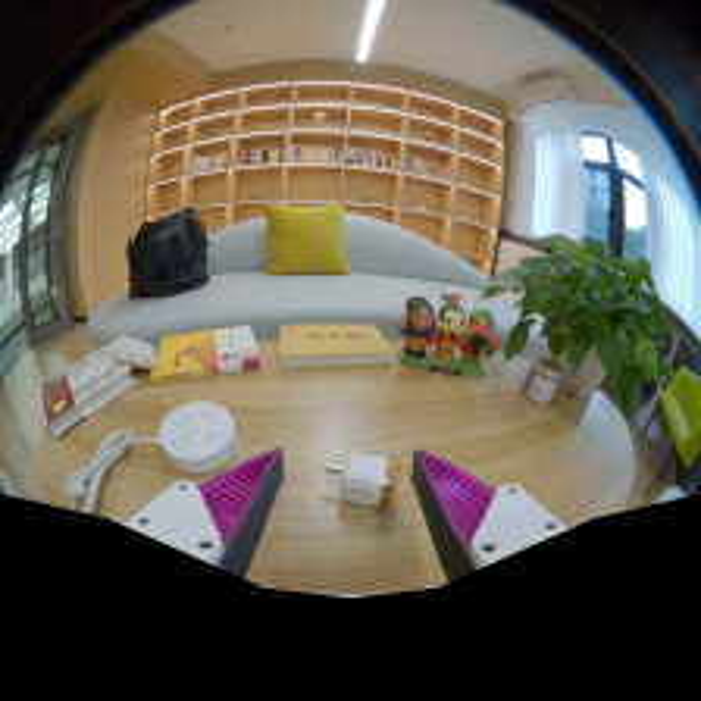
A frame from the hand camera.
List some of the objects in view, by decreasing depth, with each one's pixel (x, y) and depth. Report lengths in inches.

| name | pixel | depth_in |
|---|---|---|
| gray sofa | [389, 264] | 55.5 |
| yellow pillow | [301, 239] | 48.4 |
| black backpack | [167, 258] | 32.5 |
| yellow book | [301, 345] | 19.6 |
| colorful figurine | [417, 323] | 19.0 |
| colorful figurine | [452, 317] | 18.9 |
| colorful figurine | [480, 330] | 18.7 |
| yellow book | [217, 352] | 18.1 |
| small white bottle | [542, 377] | 16.0 |
| white round power strip | [198, 436] | 10.7 |
| white plug adapter | [361, 477] | 9.1 |

